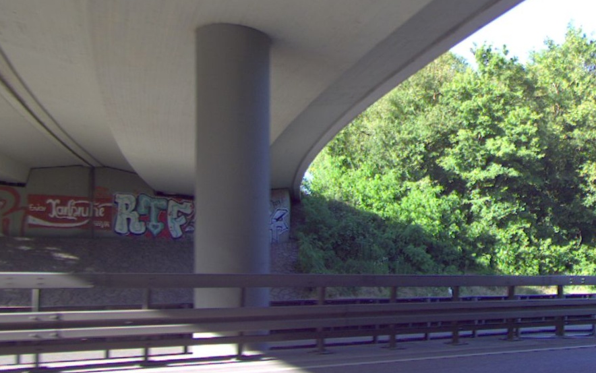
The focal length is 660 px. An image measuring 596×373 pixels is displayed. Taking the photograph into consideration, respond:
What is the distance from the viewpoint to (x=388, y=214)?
35039 millimetres

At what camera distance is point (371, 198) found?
3469 centimetres

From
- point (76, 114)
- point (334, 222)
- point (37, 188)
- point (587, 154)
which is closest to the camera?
point (76, 114)

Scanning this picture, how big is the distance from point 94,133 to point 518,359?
18841 mm

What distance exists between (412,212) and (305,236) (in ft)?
21.4

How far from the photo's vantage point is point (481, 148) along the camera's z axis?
36.1 meters

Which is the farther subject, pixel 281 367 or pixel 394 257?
pixel 394 257

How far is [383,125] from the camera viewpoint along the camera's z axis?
37245 mm

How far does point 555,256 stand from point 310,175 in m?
14.7

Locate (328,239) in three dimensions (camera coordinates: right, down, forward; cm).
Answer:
(151, 255, 3282)

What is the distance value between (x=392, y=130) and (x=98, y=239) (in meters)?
17.2

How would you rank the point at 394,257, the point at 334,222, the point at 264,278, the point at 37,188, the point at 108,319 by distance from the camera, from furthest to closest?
the point at 334,222, the point at 394,257, the point at 37,188, the point at 264,278, the point at 108,319

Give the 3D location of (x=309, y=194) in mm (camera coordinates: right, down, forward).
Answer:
(705, 455, 36963)

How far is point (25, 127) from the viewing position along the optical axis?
77.9ft

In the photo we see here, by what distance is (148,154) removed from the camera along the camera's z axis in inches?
927

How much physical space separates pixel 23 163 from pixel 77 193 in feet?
8.00

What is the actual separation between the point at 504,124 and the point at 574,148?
18.8ft

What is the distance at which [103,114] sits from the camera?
813 inches

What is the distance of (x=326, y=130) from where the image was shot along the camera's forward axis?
22546mm

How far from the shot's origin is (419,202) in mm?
34150

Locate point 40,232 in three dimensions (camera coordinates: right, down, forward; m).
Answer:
(-10.82, 1.91, 28.56)

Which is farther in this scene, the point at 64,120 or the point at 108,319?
the point at 64,120
